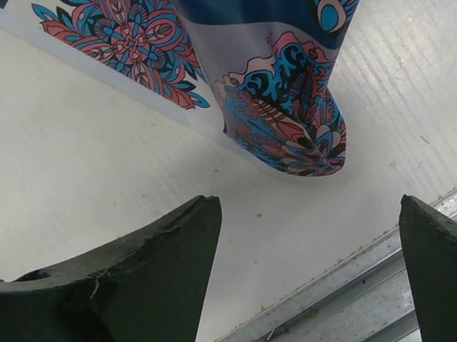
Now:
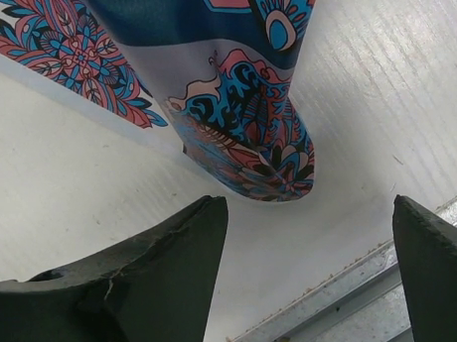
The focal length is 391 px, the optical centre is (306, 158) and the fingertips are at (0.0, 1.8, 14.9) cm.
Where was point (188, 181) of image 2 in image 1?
[228, 159]
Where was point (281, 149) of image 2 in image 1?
[316, 128]
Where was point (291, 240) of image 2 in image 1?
[324, 213]
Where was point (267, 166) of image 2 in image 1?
[309, 139]
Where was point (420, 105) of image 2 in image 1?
[446, 89]
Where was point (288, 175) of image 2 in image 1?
[323, 152]
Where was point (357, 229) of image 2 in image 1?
[385, 203]
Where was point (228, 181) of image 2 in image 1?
[268, 157]
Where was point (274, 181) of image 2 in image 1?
[314, 154]
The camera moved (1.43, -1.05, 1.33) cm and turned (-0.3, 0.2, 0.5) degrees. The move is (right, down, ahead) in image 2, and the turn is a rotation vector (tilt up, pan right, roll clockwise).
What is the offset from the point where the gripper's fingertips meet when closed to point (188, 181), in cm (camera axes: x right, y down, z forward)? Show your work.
Match in image 1: (228, 159)
Lens distortion: small
Without the rotation = (228, 159) rotated by (0.3, -0.2, -0.5) degrees = (227, 158)
Shift in x = 227 - 188 = 39 px
Pixels from centre = 227 - 306 = -79 px
Depth = (focal length · move right - pixels from centre · move ahead) / shift = (391 · 1.43 - (-79) · 1.33) / 39 = (559.13 - (-105.07)) / 39 = 664.2 / 39 = 17.0 cm
Right of the camera = (x - centre x) · depth / focal length = (188 - 306) · 17.0 / 391 = -5.1 cm
Down from the camera = (y - centre y) · depth / focal length = (181 - 158) · 17.0 / 391 = 1.0 cm
From the fingertips = (right, down, depth) - fingertips = (-5.1, 1.0, 17.0) - (0.0, 1.8, 14.9) = (-5.1, -0.8, 2.1) cm
Would the fingertips close on that exact spot? no
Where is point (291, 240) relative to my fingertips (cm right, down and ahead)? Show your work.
Match in image 1: (324, 213)
Lens distortion: small
Without the rotation = (324, 213) rotated by (0.3, -0.2, -0.5) degrees = (323, 211)
Shift in x = 323 - 291 = 32 px
Pixels from centre = 323 - 306 = 17 px
Depth = (focal length · move right - pixels from centre · move ahead) / shift = (391 · 1.43 - 17 · 1.33) / 32 = (559.13 - 22.61) / 32 = 536.52 / 32 = 16.8 cm
Right of the camera = (x - centre x) · depth / focal length = (291 - 306) · 16.8 / 391 = -0.6 cm
Down from the camera = (y - centre y) · depth / focal length = (240 - 158) · 16.8 / 391 = 3.5 cm
From the fingertips = (right, down, depth) - fingertips = (-0.6, 3.5, 16.8) - (0.0, 1.8, 14.9) = (-0.6, 1.7, 1.9) cm
Would the fingertips close on that exact spot? no
